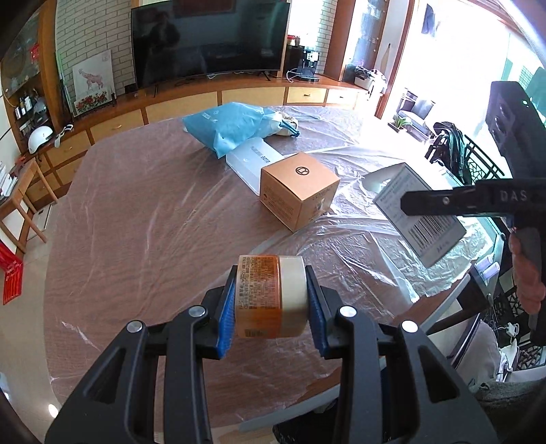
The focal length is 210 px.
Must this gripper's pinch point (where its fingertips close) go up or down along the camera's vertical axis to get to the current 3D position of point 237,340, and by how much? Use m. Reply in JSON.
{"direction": "down", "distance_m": 0.051}

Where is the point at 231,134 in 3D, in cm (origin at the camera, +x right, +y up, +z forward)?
(-4.5, 10.3, 22.4)

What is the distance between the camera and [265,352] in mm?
132

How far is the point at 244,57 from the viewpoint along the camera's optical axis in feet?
4.305

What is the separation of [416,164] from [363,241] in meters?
0.282

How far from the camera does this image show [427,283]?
179 millimetres

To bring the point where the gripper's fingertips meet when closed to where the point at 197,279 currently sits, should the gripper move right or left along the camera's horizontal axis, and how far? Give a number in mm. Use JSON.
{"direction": "left", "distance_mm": 60}

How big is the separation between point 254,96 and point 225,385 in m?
1.759

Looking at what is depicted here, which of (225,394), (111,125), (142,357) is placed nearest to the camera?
(142,357)

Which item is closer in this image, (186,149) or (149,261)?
(149,261)

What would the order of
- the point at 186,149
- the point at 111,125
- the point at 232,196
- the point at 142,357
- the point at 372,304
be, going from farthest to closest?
the point at 111,125 → the point at 186,149 → the point at 232,196 → the point at 372,304 → the point at 142,357

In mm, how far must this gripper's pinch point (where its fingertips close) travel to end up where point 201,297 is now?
63

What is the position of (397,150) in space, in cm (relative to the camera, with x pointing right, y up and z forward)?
(26.5, 15.3, 36.2)

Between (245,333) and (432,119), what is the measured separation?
3407 mm

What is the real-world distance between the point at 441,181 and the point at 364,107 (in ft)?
7.451

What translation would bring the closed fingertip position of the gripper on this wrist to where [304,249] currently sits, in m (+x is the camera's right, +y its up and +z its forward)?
(0.031, 0.011, 0.061)

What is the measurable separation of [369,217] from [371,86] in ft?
7.937

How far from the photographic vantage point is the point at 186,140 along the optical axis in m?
0.288

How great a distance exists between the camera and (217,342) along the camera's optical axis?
6.2 cm

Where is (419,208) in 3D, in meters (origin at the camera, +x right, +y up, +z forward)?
(0.108, 0.011, 0.125)

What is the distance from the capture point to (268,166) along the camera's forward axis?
0.194 m

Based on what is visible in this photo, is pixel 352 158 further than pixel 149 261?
Yes

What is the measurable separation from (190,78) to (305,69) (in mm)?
1027

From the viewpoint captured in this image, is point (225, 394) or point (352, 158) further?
point (352, 158)

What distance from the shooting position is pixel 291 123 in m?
0.307

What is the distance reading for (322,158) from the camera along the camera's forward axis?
29.1 cm

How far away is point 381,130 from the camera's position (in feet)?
1.346
